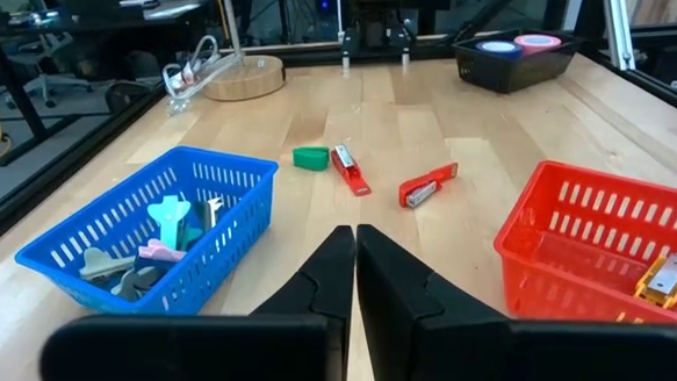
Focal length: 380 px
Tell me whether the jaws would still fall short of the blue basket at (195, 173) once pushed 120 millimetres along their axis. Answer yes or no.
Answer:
yes
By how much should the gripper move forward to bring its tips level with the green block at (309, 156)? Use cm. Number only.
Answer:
28.8
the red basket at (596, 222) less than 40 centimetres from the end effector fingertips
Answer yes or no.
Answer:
yes
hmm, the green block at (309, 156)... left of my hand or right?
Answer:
left
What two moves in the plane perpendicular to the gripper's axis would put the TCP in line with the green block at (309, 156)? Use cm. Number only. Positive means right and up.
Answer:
[-1.9, -6.2]
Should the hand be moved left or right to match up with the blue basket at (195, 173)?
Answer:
left
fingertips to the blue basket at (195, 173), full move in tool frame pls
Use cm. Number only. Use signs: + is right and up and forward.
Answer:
[-12.4, -6.2, 23.3]
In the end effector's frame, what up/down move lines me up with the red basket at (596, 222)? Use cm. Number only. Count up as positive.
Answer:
-6.9
